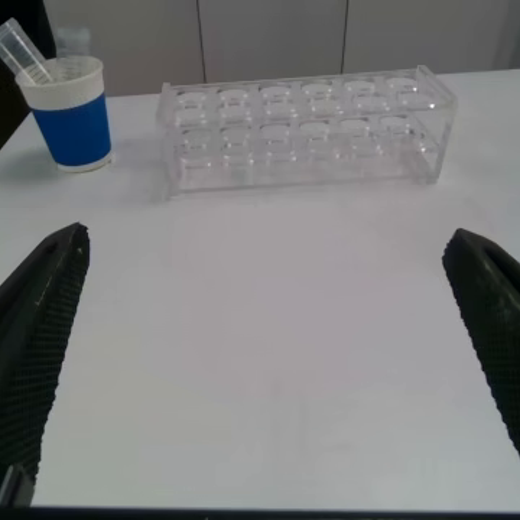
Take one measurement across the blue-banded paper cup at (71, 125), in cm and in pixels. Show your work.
True size ≈ 8.8 cm
Opposite edges: (61, 81), (82, 171)
Size in pixels = √((82 - 61)² + (171 - 81)²) = 92 px
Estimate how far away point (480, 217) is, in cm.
36.4
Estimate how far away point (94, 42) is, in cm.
115.4
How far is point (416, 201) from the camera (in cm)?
38.5
